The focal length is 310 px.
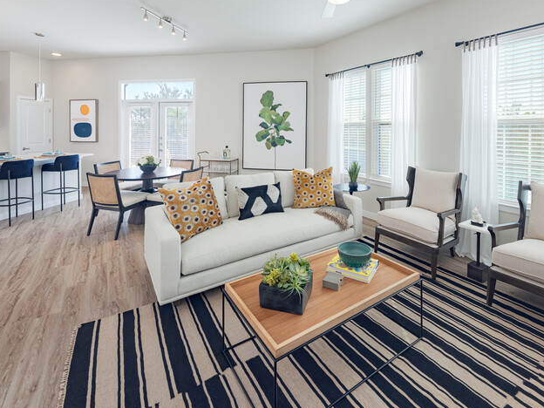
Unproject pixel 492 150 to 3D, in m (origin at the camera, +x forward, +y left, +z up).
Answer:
(3.10, -2.31, 0.56)

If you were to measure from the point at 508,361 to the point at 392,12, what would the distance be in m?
4.17

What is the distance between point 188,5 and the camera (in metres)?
4.15

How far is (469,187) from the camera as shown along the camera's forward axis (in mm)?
3358

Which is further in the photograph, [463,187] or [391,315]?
[463,187]

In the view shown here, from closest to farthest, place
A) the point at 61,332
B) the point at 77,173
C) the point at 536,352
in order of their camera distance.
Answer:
the point at 536,352 → the point at 61,332 → the point at 77,173

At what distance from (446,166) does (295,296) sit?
121 inches

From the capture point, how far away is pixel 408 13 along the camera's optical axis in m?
4.00

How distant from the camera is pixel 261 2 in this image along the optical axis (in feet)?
12.9

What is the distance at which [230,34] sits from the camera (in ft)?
17.3

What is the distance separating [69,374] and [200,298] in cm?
99

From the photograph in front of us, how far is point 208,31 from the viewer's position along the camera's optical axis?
203 inches

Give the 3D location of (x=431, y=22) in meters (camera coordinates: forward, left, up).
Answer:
(3.72, -2.00, 2.28)

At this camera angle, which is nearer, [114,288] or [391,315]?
[391,315]

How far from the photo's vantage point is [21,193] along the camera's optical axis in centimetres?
533

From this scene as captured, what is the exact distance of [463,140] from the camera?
336 cm

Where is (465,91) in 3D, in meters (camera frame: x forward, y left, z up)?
(3.28, -2.14, 1.25)

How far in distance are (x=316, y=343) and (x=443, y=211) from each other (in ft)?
7.07

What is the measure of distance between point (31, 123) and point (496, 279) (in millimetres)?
8811

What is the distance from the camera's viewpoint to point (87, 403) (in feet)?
5.41

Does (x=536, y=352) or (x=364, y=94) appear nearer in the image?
(x=536, y=352)

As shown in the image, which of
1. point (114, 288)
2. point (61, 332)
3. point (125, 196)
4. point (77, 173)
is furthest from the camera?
point (77, 173)

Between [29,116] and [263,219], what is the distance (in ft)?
22.4
